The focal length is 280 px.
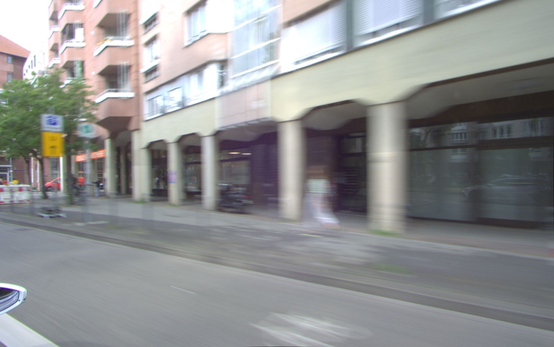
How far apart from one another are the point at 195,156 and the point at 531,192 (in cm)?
1700

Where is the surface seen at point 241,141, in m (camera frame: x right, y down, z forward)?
(-1.88, -1.82, 14.60)

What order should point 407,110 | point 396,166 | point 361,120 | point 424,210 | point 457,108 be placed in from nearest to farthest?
1. point 396,166
2. point 407,110
3. point 457,108
4. point 424,210
5. point 361,120

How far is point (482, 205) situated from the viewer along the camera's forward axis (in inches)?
313

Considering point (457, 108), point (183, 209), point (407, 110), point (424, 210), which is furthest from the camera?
point (183, 209)

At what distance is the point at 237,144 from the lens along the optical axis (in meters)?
14.8

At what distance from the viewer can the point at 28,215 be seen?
37.4ft

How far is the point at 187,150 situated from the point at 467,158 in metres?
15.0

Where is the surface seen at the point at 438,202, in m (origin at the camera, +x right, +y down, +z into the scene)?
(4.98, 0.70, 8.77)

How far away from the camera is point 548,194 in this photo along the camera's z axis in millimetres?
7074

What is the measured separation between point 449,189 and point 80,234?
35.5 feet

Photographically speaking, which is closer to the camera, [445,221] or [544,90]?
[544,90]

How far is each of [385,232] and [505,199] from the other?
3.64 meters

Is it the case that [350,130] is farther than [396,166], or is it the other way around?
[350,130]

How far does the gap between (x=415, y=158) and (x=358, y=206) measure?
3838 mm

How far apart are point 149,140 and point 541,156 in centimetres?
1676

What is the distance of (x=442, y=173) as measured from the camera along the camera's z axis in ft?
28.4

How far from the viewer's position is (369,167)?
13.3 m

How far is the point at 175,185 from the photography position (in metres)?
14.3

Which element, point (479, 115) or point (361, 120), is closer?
point (479, 115)

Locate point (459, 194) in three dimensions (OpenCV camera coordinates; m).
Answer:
(5.39, 0.44, 8.38)

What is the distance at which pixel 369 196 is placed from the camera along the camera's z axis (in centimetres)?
1329

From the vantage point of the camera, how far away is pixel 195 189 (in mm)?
17857
